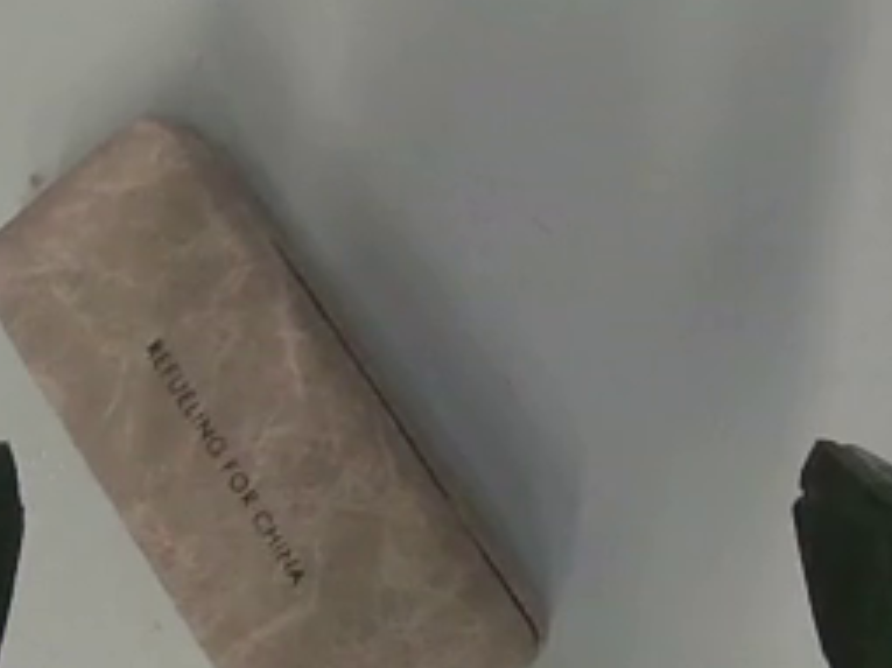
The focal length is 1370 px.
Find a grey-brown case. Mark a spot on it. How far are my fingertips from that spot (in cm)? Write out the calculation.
Where the fingertips would meet: pixel (403, 467), depth ≈ 14.9 cm
Grey-brown case: pixel (341, 589), depth ≈ 30.9 cm
Forward = object depth − fingertip depth = 30.9 − 14.9 = 16.0 cm
Right of the fingertips ≈ -1.5 cm
Down from the fingertips ≈ 4.6 cm
Distance = √(forward² + right² + down²) = √(16.0² + (-1.5)² + 4.6²) = 16.7 cm
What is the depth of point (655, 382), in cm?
32.3
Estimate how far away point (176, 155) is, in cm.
32.4
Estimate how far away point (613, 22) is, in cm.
32.6
